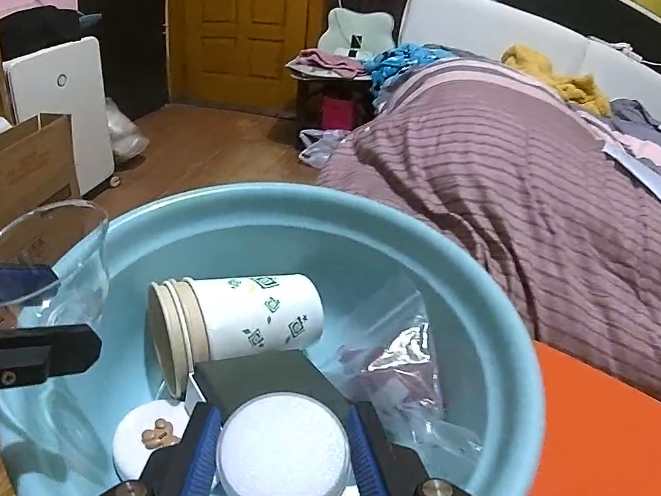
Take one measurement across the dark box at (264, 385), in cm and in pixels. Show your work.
Real size ≈ 7.8 cm
Edge pixels: (197, 382), (338, 389)
Apparent size = √((338 - 197)² + (389 - 382)²) = 141 px
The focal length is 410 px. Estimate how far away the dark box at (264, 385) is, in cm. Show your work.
Distance from the camera = focal length × real size / apparent size = 410 × 7.8 / 141 = 22.7 cm
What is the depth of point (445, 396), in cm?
22.5
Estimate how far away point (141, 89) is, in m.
2.085
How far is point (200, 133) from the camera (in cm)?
198.1
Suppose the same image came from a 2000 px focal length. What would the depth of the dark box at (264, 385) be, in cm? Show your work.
Distance from the camera = focal length × real size / apparent size = 2000 × 7.8 / 141 = 110.6 cm
